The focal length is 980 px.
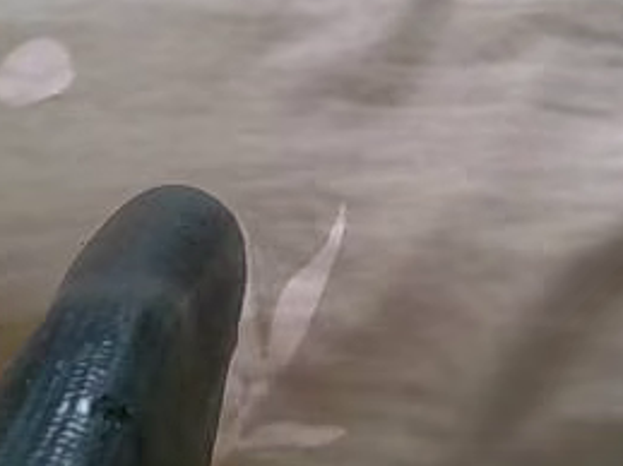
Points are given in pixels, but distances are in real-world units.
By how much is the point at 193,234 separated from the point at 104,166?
0.169 meters

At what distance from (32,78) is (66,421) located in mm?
221

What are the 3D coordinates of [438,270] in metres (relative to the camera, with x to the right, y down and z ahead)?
(0.032, 0.009, 0.242)

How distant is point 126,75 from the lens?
0.874 feet

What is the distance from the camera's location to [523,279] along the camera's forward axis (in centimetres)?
23.9

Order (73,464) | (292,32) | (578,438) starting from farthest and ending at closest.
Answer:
(292,32) > (578,438) > (73,464)

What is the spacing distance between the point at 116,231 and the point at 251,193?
0.156 meters

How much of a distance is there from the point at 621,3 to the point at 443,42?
2.05 inches

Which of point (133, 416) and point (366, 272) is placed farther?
point (366, 272)

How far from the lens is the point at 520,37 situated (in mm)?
262

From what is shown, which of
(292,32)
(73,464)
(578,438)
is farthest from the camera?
(292,32)

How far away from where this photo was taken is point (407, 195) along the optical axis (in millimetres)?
248

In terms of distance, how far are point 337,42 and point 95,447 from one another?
215 millimetres

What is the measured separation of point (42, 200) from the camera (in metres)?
0.257

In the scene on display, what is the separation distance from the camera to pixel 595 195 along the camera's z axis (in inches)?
9.53

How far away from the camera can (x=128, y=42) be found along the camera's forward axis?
271 mm

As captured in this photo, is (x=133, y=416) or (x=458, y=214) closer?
(x=133, y=416)

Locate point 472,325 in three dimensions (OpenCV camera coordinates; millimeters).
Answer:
(40, 23, 239)

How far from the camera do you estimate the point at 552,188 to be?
24.4cm

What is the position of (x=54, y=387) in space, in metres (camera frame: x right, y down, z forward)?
(-0.017, 0.010, 0.066)

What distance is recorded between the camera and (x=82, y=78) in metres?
0.267

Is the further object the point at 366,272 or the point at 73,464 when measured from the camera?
the point at 366,272
